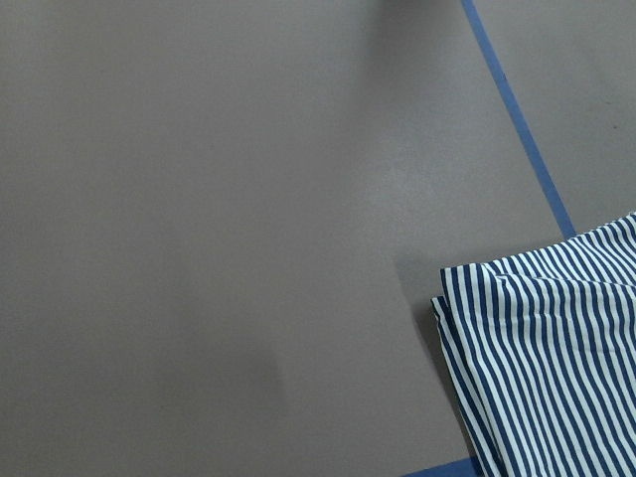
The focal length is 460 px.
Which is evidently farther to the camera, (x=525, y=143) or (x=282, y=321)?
(x=525, y=143)

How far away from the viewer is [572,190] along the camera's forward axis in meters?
0.316

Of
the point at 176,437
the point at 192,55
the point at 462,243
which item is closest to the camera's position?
the point at 176,437

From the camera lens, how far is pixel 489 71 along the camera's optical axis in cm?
34.6

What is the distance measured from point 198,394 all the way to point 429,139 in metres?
0.218

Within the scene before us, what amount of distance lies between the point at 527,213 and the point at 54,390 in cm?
29.8

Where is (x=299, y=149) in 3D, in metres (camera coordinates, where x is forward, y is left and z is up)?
(0.305, 0.012, 0.060)

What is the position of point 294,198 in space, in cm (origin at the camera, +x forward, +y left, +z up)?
(29.1, 1.5, 2.7)

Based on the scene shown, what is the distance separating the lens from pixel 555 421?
0.253 metres

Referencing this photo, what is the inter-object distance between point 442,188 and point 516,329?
9.9cm

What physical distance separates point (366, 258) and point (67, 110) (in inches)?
8.41

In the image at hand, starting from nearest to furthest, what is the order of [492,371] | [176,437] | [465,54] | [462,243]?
[176,437], [492,371], [462,243], [465,54]

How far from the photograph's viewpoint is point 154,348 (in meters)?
0.252

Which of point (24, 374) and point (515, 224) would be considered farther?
point (515, 224)

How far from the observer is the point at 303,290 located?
0.886 ft

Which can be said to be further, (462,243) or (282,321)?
(462,243)

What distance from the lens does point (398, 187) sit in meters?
0.301

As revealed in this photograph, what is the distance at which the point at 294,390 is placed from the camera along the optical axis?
0.251m

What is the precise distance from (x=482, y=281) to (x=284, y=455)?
0.474ft

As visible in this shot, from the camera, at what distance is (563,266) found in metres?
0.287

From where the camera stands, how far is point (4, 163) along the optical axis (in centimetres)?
28.0

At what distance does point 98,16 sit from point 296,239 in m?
0.218

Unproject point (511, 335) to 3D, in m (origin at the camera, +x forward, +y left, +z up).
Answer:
(0.267, -0.111, -0.054)
